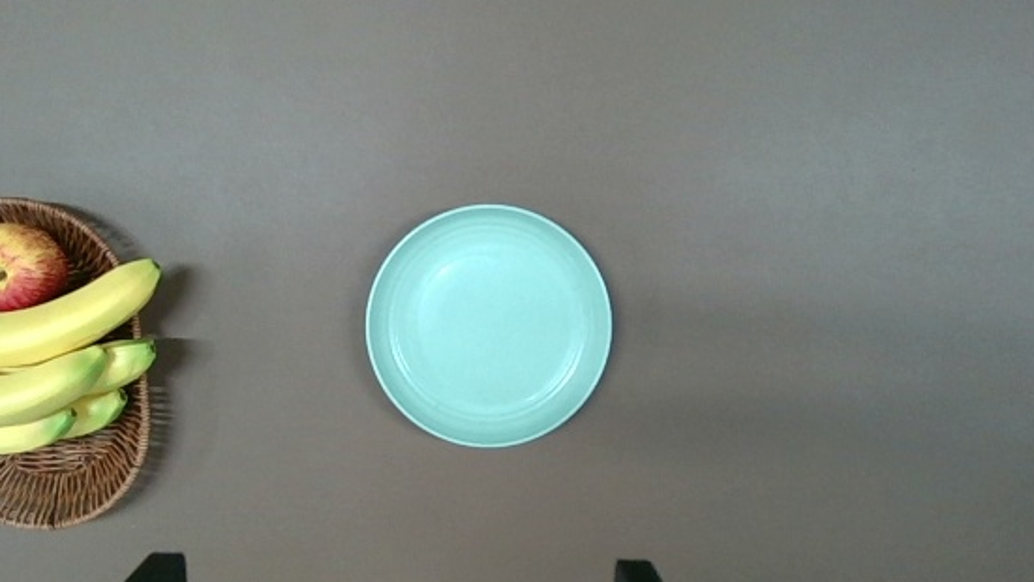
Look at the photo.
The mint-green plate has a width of 19.8 centimetres.
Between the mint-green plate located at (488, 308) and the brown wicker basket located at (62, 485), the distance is 40.4 centimetres.
